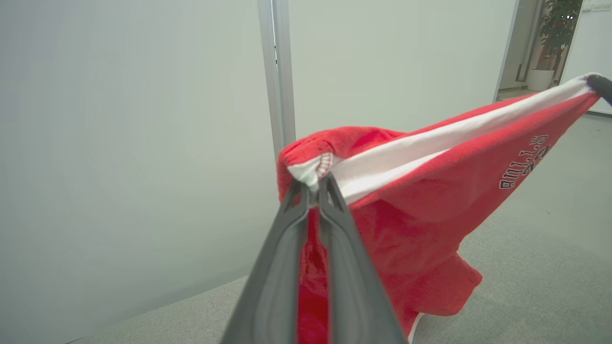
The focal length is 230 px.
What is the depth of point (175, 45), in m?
0.40
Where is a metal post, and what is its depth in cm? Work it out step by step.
Pixel: (278, 71)
Endpoints: (266, 81), (292, 79)
Size in pixels = √((292 − 266)² + (81 − 79)²) = 26 px
Physical size ≈ 5.5 cm
Distance from the camera = focal length × physical size ÷ size in pixels = 230 × 5.5 ÷ 26 = 48.7 cm
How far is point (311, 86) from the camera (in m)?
0.53
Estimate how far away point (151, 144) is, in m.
0.42
